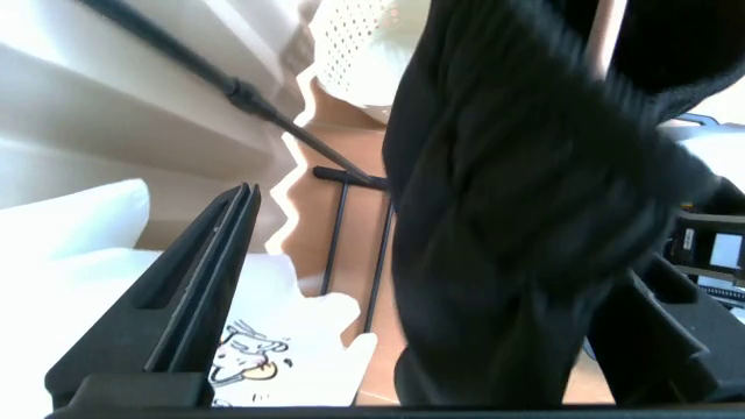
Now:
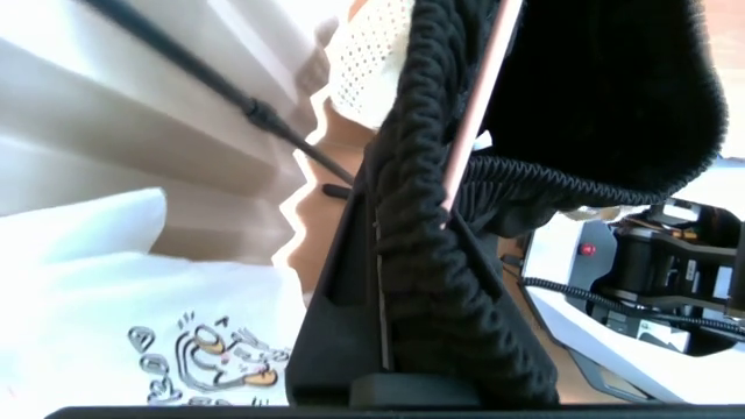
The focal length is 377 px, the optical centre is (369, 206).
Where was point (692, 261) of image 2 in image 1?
[689, 230]
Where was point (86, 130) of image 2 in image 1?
[57, 121]
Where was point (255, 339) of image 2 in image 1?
[252, 330]
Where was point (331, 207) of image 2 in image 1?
[322, 190]
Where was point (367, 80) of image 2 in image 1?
[353, 57]
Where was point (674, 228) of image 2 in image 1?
hidden
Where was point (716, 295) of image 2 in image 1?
[713, 262]
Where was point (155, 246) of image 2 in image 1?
[140, 240]
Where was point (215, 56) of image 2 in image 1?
[193, 36]
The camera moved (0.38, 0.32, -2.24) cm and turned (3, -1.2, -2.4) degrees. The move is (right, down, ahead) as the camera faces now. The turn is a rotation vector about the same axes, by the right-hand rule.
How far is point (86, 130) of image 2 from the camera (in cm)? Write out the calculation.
Same point in image 1: (57, 121)
Lens distortion: small
Without the rotation = (57, 121) rotated by (-3, 1.2, 2.4) degrees = (77, 130)
Shift in x = 77 - 86 = -9 px, too small to triangulate
Depth ~ 55.0 cm
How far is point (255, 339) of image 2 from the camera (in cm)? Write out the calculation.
Same point in image 1: (252, 330)
Lens distortion: small
Without the rotation = (252, 330) rotated by (-3, 1.2, 2.4) degrees = (253, 346)
Shift in y = 346 - 339 = 7 px, too small to triangulate
Depth ~ 65.3 cm
